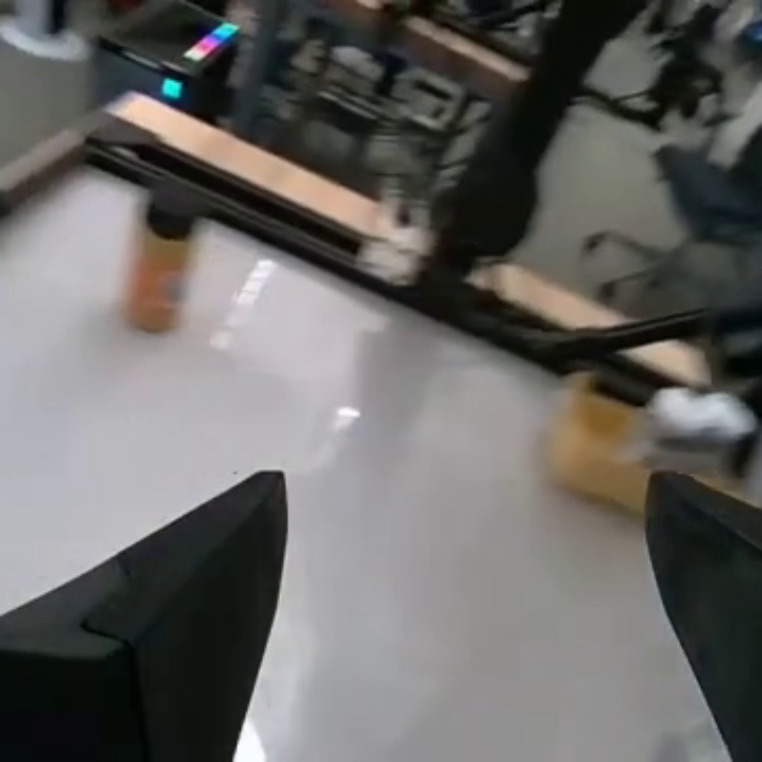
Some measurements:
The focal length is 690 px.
- At what distance from the camera does the black lid located at (x=174, y=204) appear? [cm]
- Roughly 48.5 centimetres from the viewpoint.
- Could you tell me the width of the black lid located at (x=174, y=204)? [cm]
- Around 3.6 centimetres across.
